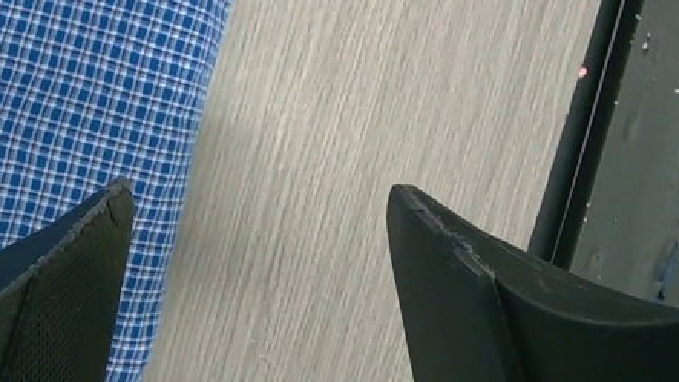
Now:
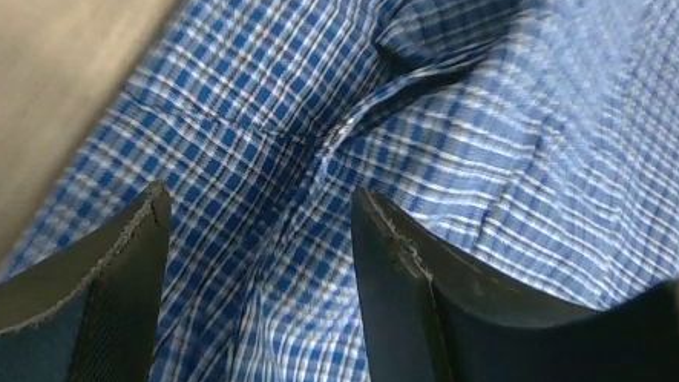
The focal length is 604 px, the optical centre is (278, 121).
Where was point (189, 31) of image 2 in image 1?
out of view
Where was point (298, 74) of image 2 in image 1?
out of view
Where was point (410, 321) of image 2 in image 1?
on the gripper
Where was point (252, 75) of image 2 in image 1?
out of view
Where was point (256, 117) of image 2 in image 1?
out of view
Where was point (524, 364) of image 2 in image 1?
on the gripper
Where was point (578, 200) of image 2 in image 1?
out of view
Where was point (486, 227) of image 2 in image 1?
out of view
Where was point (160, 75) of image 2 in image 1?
out of view
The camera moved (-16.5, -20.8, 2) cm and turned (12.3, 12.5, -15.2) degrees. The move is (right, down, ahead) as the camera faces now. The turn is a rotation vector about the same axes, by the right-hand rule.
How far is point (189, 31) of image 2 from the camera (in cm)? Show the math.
In image 1: out of view, so can't triangulate
Depth by eye ≈ 16.6 cm
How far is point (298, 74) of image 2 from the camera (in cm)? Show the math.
In image 1: out of view, so can't triangulate
Depth by eye ≈ 17.8 cm
